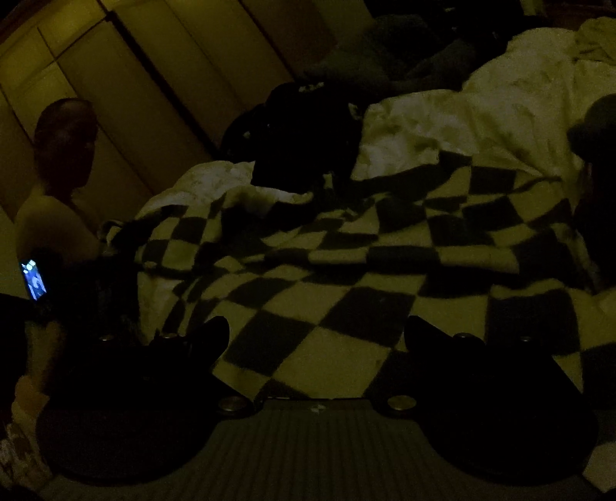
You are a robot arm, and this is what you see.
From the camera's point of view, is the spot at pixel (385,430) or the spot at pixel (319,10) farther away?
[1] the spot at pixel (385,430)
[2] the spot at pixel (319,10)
2
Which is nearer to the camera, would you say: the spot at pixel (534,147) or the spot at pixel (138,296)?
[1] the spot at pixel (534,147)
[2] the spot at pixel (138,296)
1
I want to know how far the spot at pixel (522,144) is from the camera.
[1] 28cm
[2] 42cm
1
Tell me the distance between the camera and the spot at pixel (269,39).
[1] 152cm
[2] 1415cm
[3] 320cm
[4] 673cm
1
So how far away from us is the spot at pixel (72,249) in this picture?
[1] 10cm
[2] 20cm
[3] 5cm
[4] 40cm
4
